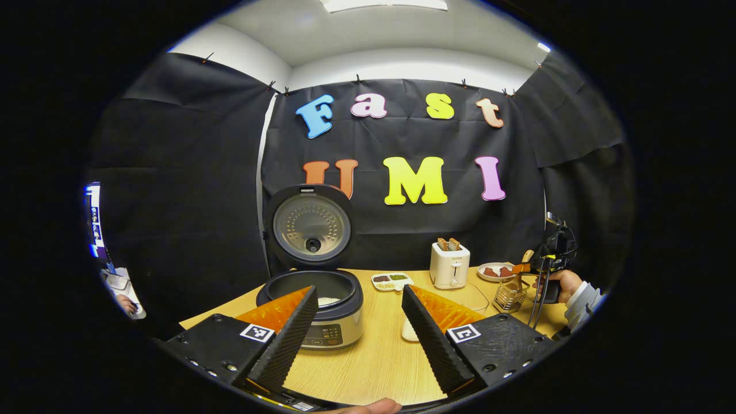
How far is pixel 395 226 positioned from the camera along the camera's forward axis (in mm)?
969

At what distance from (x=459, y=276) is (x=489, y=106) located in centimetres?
127.3

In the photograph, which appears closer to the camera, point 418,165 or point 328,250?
point 328,250

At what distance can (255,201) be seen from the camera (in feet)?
3.19

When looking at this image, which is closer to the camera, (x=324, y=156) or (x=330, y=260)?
(x=330, y=260)

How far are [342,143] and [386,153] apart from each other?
269 mm

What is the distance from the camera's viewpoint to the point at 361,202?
1002 mm

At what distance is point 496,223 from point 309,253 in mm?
1007

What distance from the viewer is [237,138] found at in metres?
0.82

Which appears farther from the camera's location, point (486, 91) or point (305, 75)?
point (305, 75)

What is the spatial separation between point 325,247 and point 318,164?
2.363ft

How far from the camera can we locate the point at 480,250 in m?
0.89

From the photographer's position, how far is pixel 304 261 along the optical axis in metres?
0.45

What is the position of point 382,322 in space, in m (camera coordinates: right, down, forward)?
(0.042, 0.350, 0.408)

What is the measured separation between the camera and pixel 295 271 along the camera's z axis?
0.42 meters

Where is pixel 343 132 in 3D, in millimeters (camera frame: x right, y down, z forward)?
(-141, -530, 1023)

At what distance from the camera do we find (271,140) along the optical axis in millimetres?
1021
